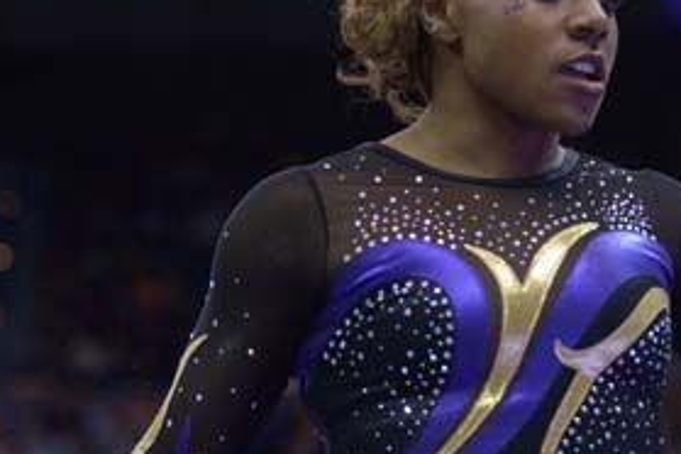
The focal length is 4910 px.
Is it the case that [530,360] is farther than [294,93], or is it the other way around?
[294,93]

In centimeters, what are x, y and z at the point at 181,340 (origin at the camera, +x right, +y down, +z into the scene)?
(-154, 110, 4760)

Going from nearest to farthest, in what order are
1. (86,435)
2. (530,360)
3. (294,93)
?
(530,360) → (86,435) → (294,93)

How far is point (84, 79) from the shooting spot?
4999 cm

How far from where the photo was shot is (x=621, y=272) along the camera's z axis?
7174mm

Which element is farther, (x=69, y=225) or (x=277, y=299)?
(x=69, y=225)

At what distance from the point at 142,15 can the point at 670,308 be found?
3878cm

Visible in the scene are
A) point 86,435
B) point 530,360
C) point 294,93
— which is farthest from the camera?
point 294,93

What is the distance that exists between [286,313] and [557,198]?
17.9 inches

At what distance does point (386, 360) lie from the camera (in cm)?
707

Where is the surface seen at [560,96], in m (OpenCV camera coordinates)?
(0.33, -0.19, 7.28)

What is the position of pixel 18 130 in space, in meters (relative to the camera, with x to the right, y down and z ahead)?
(-3.39, -1.02, 51.71)

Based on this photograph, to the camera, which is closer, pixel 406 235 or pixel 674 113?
pixel 406 235

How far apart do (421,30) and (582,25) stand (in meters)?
0.42

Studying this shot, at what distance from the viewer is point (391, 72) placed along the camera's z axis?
306 inches

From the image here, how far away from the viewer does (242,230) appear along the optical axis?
7.25 metres

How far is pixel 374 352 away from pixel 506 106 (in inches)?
19.5

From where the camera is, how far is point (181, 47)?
1857 inches

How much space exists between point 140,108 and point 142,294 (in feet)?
10.9

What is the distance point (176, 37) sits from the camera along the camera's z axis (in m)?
46.5

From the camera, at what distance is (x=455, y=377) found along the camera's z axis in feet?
23.0

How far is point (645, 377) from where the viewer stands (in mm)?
7185

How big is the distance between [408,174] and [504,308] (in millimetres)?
395
